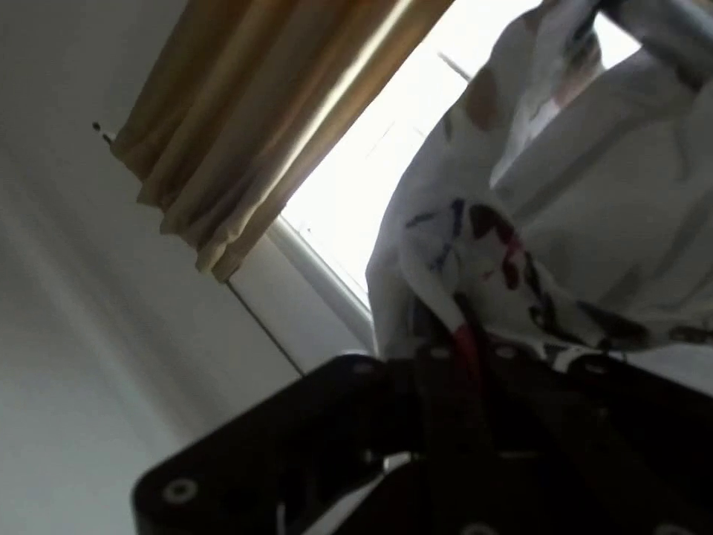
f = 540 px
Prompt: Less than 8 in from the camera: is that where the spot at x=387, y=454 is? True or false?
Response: true

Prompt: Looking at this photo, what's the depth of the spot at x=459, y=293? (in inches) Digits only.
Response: 6

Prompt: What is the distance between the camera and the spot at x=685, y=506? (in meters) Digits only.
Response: 0.08

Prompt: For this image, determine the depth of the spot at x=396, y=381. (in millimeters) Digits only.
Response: 125

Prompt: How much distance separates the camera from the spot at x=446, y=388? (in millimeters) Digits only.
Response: 107

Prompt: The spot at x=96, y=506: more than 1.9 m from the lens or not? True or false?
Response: false

